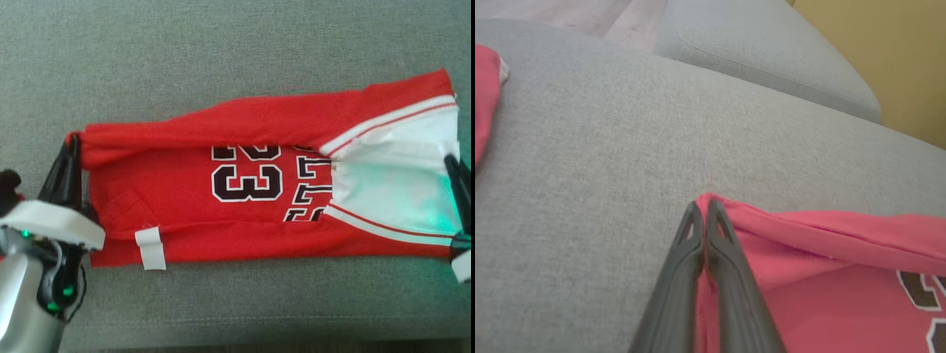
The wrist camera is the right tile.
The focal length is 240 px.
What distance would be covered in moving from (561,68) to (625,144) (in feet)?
0.369

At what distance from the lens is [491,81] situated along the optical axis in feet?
0.498

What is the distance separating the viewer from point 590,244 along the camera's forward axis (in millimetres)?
114

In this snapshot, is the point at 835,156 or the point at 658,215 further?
the point at 835,156

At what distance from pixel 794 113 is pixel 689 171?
7.19 inches

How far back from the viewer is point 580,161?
14.4cm

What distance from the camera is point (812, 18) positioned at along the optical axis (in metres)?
1.086

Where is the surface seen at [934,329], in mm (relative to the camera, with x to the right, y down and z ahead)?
(142, 96, 141)

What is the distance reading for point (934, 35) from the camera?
56.2cm

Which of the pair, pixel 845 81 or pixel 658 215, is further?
pixel 845 81

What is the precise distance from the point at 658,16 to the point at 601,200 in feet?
5.694

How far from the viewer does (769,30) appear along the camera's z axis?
57.7 centimetres

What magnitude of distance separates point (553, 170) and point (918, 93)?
75.6 centimetres

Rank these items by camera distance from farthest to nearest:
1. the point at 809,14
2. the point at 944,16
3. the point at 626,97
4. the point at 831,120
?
1. the point at 809,14
2. the point at 944,16
3. the point at 831,120
4. the point at 626,97

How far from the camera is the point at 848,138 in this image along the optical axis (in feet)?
0.935

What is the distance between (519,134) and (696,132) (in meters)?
0.121

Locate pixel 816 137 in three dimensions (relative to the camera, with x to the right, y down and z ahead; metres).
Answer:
(0.113, -0.042, 0.259)

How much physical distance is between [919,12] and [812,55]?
328mm

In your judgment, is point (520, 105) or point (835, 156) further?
point (835, 156)

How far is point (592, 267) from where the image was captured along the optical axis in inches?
4.26

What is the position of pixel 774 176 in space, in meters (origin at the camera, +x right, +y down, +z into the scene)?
(0.050, 0.000, 0.190)

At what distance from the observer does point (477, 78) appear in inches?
5.70

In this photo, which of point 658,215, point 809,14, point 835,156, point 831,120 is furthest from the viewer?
point 809,14
